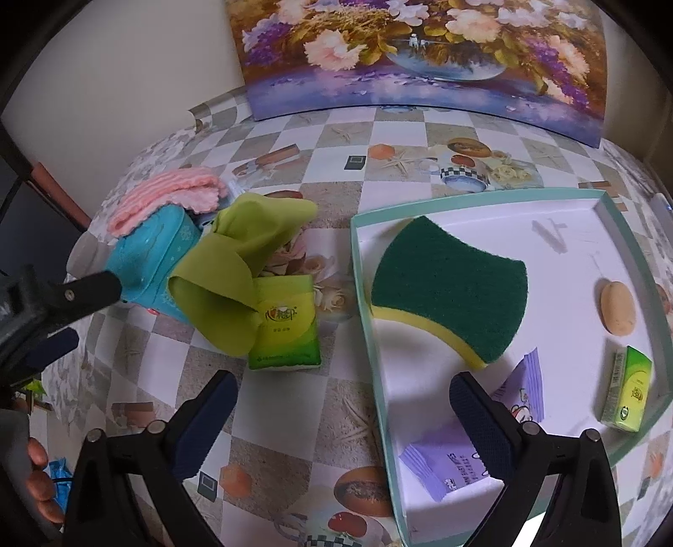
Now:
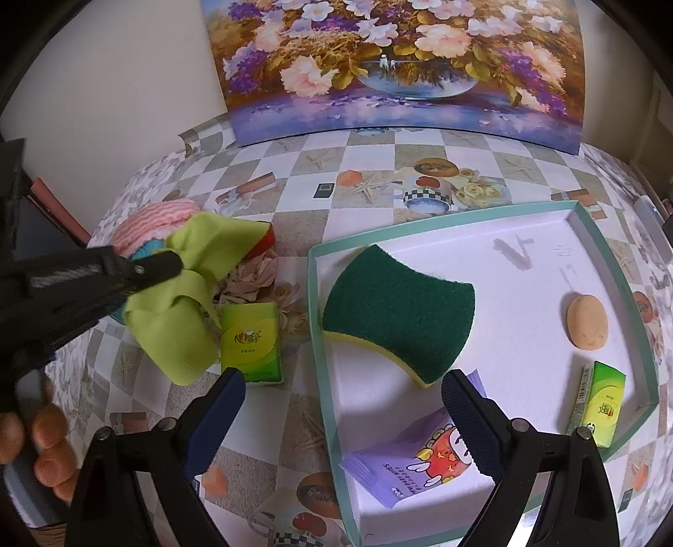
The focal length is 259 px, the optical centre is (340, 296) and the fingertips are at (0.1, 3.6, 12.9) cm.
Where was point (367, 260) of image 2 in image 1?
[417, 231]
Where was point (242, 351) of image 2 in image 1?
[275, 330]
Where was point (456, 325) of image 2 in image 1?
[511, 301]
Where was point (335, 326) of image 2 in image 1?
[387, 301]
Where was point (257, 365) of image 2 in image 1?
[293, 346]
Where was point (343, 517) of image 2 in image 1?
[395, 514]
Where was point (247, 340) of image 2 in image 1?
[281, 317]
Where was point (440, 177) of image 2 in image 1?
[474, 157]
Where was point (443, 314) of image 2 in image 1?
[498, 290]
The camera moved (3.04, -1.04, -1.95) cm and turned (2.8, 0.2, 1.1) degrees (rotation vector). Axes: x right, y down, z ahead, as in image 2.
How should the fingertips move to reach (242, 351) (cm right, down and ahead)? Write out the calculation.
Match in image 1: (275, 330)
Lens distortion: too large to triangulate
Estimated depth ≈ 17.6 cm
Right of the camera ≈ -7.1 cm
Down from the camera ≈ 4.0 cm
Offset = (right, down, depth) - fingertips = (-7.1, 4.0, 17.6) - (0.1, 3.6, 12.9) = (-7.2, 0.4, 4.7) cm
Would closing now pinch that exact spot? no
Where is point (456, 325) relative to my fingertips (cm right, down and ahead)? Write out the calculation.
Match in image 1: (511, 301)
Lens distortion: too large to triangulate
Estimated depth ≈ 15.3 cm
Right of the camera ≈ 7.3 cm
Down from the camera ≈ 1.8 cm
Offset = (right, down, depth) - fingertips = (7.3, 1.8, 15.3) - (0.1, 3.6, 12.9) = (7.2, -1.8, 2.4) cm
Would closing now pinch that exact spot? no
